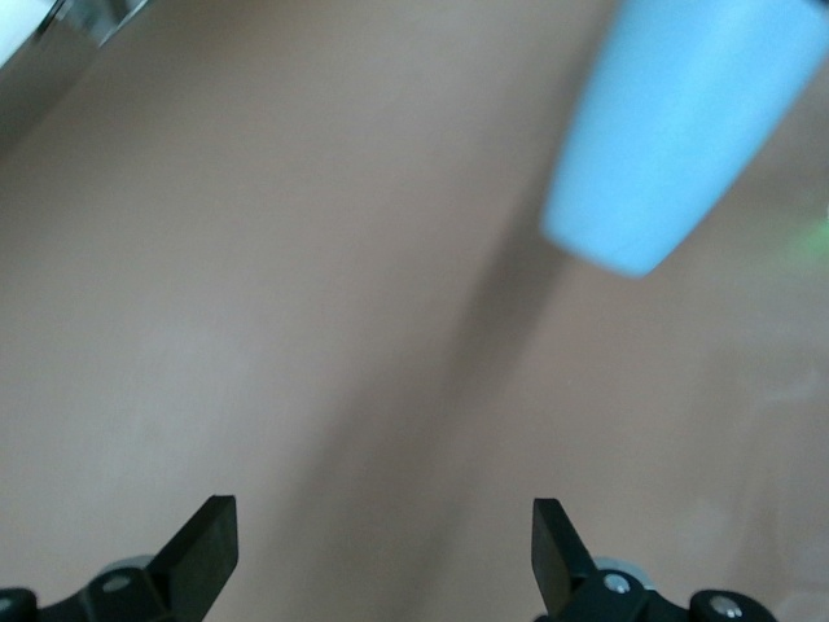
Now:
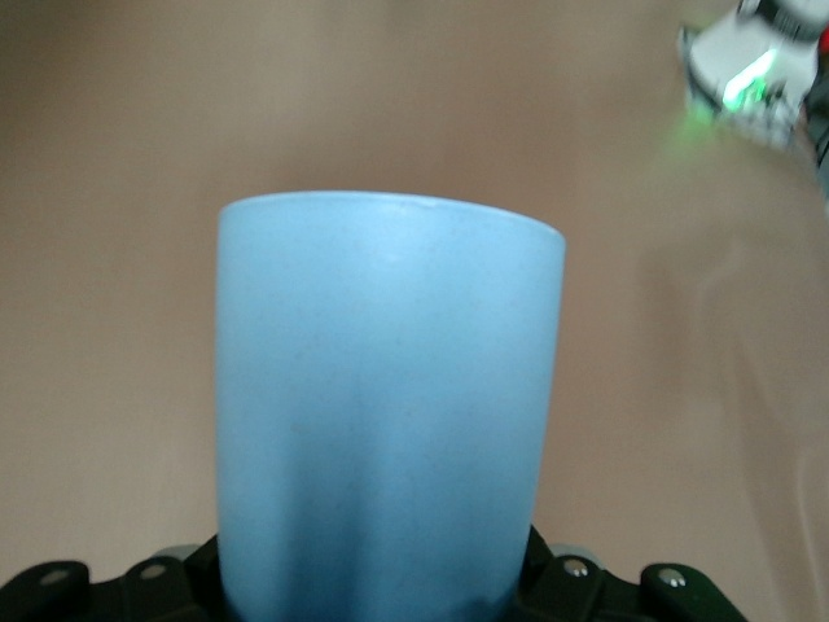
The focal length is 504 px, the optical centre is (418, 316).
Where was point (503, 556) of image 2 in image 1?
moved
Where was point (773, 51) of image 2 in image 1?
out of view
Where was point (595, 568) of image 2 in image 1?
on the gripper
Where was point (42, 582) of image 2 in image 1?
on the gripper
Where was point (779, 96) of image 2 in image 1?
out of view
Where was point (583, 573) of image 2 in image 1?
on the gripper
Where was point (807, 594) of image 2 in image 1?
out of view
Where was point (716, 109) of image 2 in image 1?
out of view
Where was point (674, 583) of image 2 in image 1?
on the gripper
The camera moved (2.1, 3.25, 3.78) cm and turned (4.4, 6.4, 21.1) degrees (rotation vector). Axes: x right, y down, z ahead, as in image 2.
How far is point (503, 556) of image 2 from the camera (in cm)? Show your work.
Same point in image 1: it moved, so can't triangulate
Estimated depth ≈ 10.3 cm
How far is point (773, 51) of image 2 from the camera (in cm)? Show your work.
Same point in image 1: out of view, so can't triangulate
Estimated depth ≈ 65.3 cm
